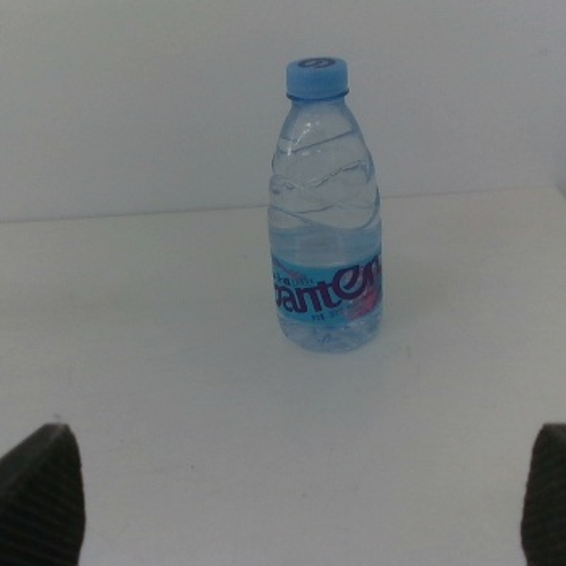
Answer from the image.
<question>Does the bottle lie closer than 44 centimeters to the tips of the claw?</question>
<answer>Yes.</answer>
